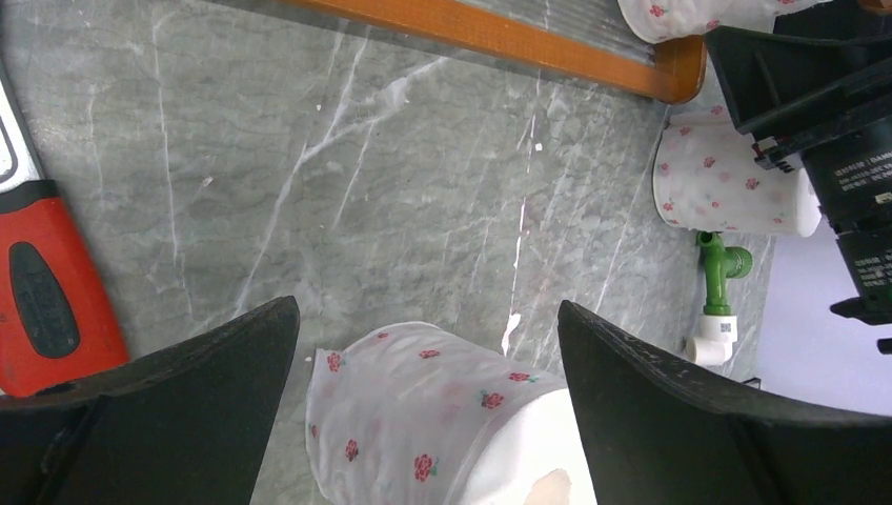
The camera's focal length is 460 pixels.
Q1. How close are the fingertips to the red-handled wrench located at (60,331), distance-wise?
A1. ~128 millimeters.

